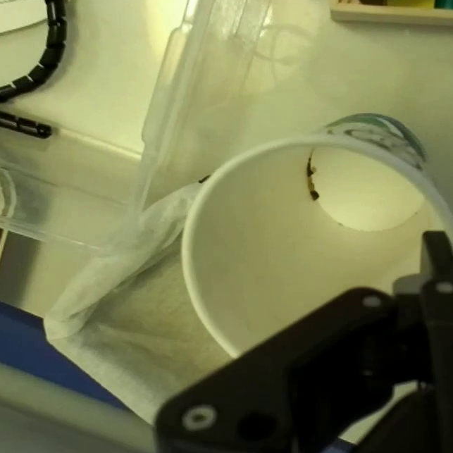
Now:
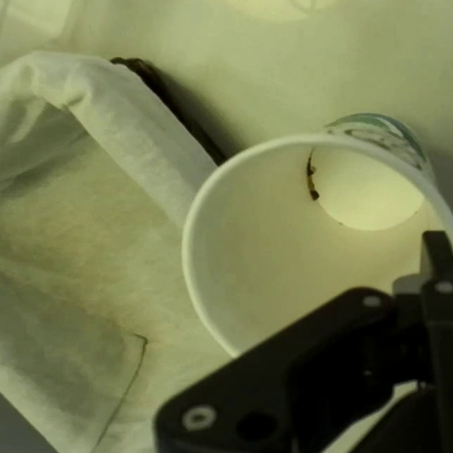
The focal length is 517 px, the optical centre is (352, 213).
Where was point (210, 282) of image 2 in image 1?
moved
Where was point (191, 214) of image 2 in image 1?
moved
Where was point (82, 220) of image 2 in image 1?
[189, 296]
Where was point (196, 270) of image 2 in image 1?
moved
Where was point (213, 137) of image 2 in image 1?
hidden
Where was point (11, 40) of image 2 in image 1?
[123, 174]
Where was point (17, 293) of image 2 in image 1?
[155, 359]
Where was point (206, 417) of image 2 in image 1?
on the gripper
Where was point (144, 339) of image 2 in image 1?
hidden
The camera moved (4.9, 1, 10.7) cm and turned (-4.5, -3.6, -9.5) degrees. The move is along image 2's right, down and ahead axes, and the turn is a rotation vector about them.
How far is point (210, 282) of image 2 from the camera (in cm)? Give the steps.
Same point in image 1: it moved, so can't triangulate
Estimated depth ~ 16.7 cm
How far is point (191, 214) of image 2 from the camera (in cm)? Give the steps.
Same point in image 1: it moved, so can't triangulate
Estimated depth ~ 15.1 cm
